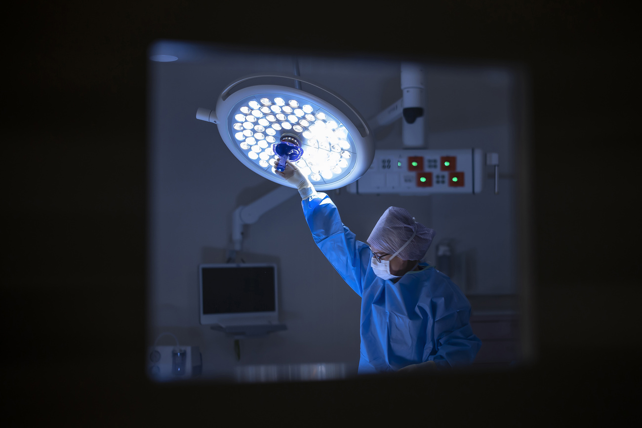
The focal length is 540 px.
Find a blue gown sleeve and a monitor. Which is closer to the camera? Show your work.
Blue gown sleeve: pixel (337, 240), depth ≈ 227.0 cm
Monitor: pixel (238, 293), depth ≈ 289.8 cm
Comparison: 227.0 < 289.8
Closer to the camera: blue gown sleeve
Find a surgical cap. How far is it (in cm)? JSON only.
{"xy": [400, 235], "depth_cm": 215.9}
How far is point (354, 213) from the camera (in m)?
3.130
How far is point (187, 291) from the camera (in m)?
3.027
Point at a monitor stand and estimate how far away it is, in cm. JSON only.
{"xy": [247, 332], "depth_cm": 278.5}
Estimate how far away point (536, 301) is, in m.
0.999
